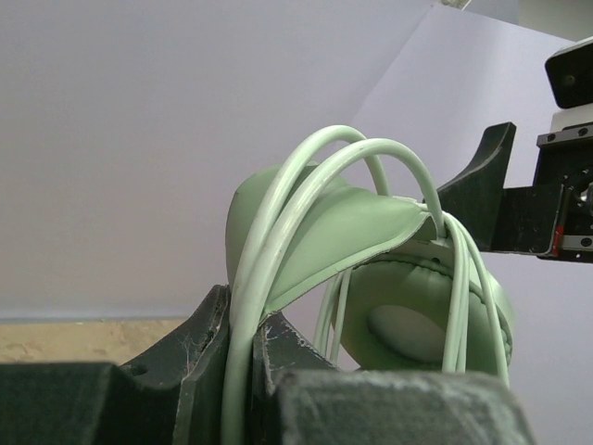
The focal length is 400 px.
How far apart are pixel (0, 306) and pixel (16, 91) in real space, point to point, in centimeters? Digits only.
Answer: 32.6
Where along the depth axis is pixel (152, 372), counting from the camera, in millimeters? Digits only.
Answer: 69
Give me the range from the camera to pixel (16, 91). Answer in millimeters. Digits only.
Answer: 410
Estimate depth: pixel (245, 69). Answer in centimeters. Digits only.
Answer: 63.5
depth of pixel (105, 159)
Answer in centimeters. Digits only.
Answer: 54.0
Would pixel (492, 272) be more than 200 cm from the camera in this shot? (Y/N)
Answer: N
